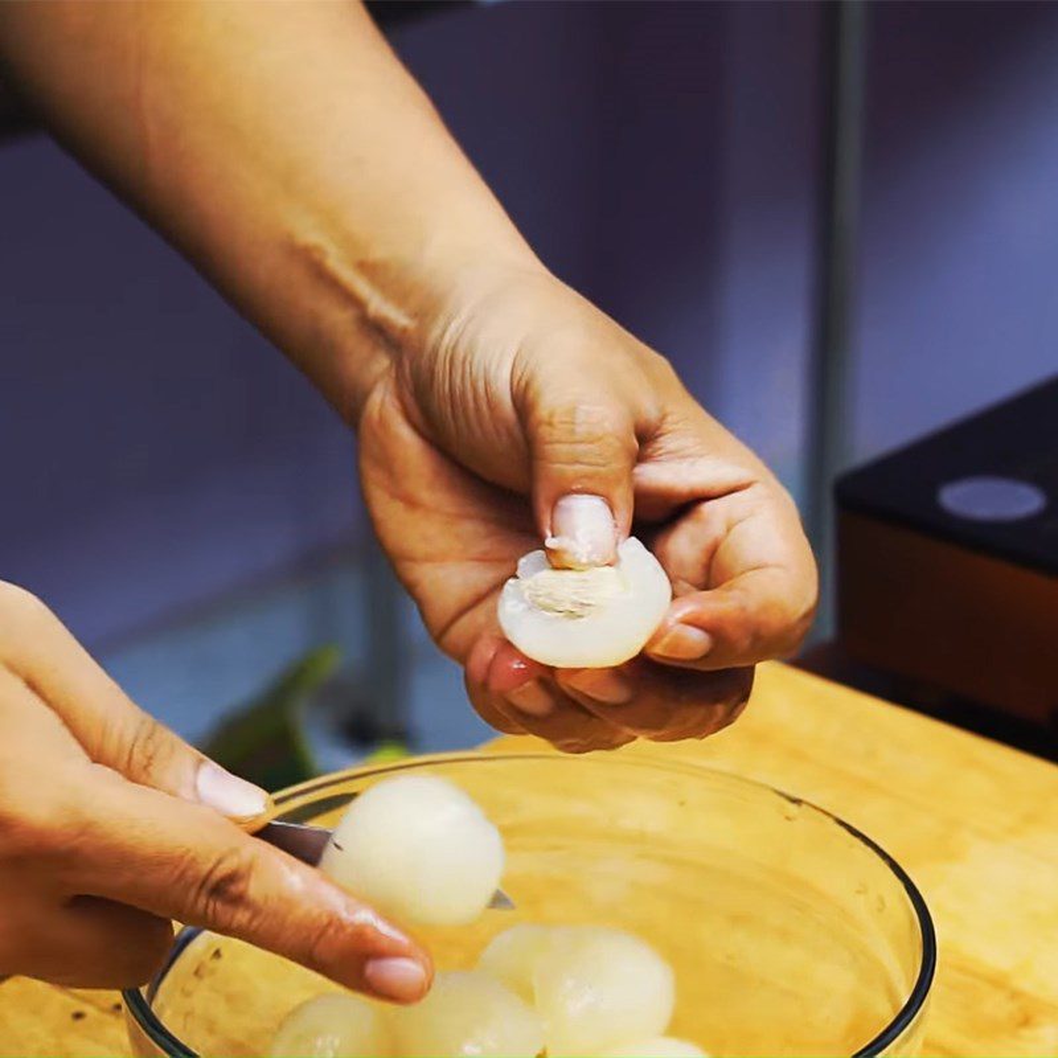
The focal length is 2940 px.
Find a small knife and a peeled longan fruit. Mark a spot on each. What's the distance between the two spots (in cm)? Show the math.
Small knife: at (318, 841), depth ~ 54.0 cm
Peeled longan fruit: at (417, 851), depth ~ 53.6 cm
Difference in the image plane ~ 1.8 cm
Depth difference = 54.0 - 53.6 = 0.4 cm
Distance = sqrt(difference in the image plane**2 + depth difference**2) = sqrt(1.8**2 + 0.4**2) = 1.8 cm
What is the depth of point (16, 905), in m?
0.51
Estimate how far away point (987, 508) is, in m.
0.80
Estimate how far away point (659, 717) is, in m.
0.63
